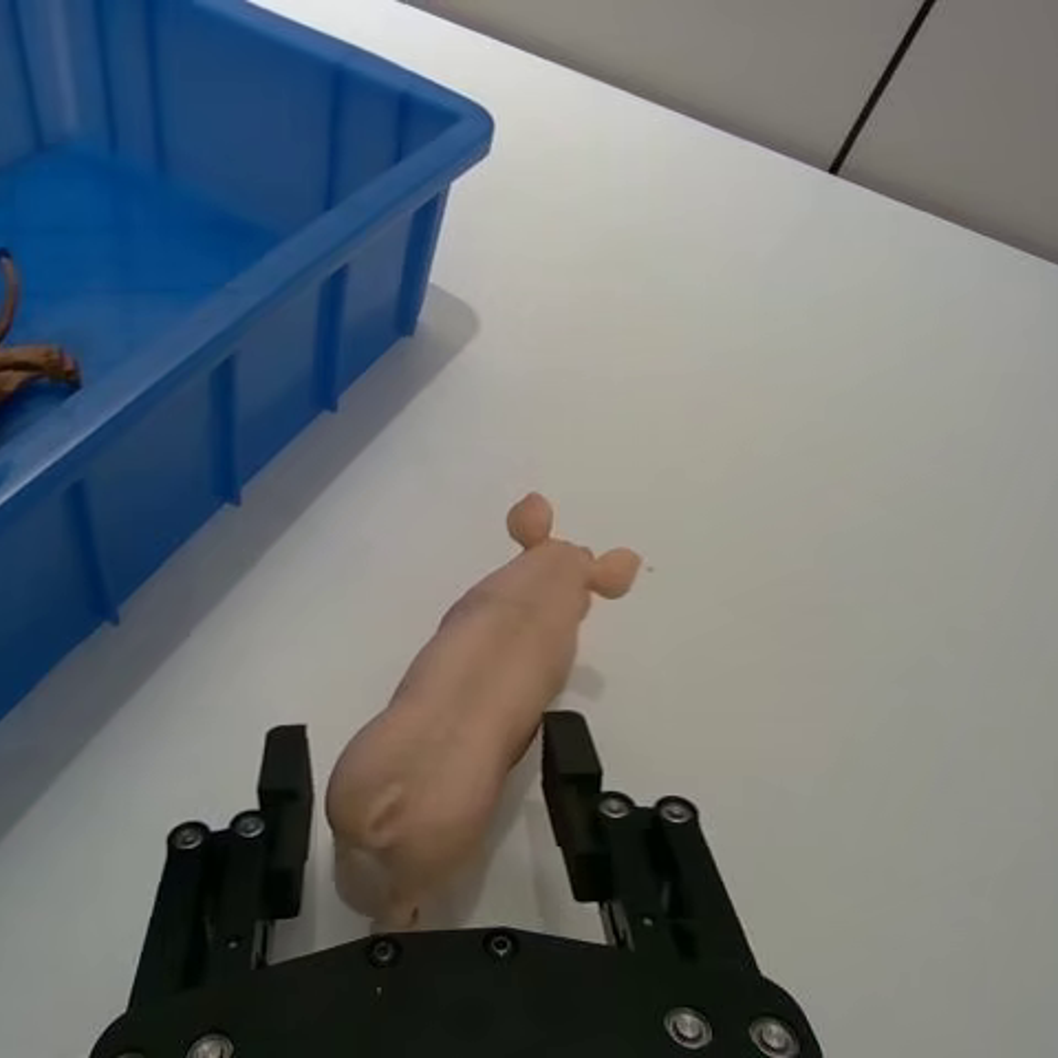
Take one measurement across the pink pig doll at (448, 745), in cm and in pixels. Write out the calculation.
Physical span ≈ 8.8 cm
Opposite edges: (350, 906), (572, 543)
Span in pixels = √((572 − 350)² + (906 − 543)²) = 426 px
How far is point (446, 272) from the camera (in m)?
0.318
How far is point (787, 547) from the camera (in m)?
0.257
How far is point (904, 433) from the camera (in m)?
0.300
